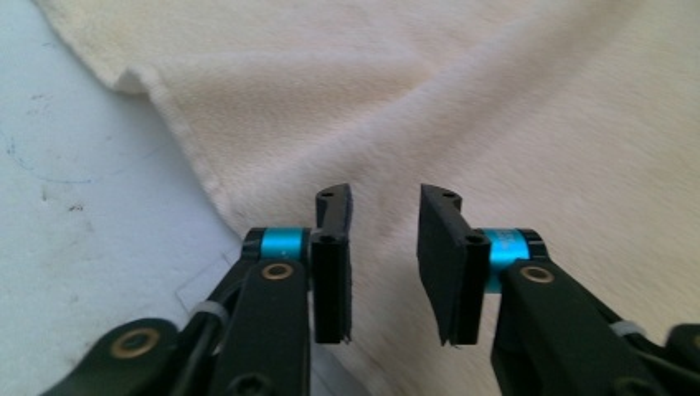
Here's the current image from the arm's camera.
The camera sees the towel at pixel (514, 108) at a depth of 16 centimetres.
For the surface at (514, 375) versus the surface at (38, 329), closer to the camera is the surface at (514, 375).
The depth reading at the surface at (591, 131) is 16 centimetres.
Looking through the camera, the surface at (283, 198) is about 12 centimetres away.
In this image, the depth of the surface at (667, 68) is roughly 18 centimetres.
